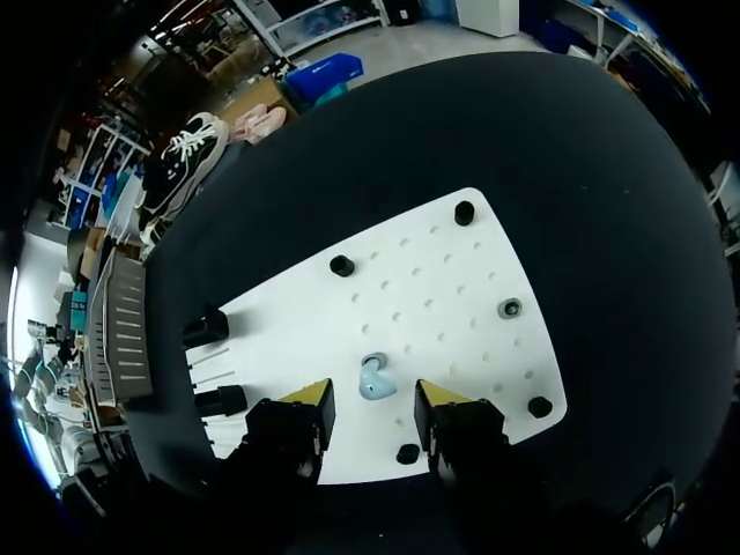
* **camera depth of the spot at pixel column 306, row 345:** 6 in.
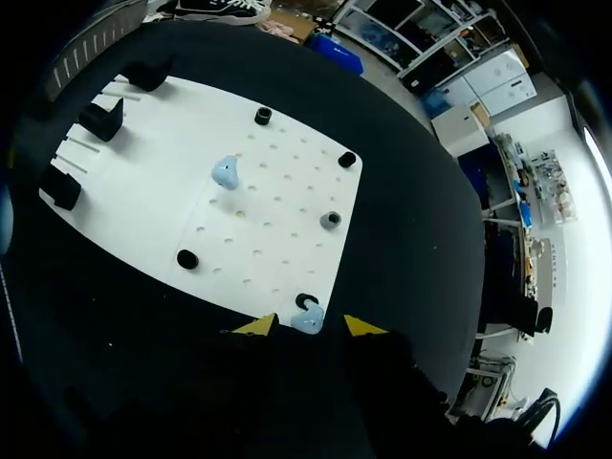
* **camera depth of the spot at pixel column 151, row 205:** 4 in.
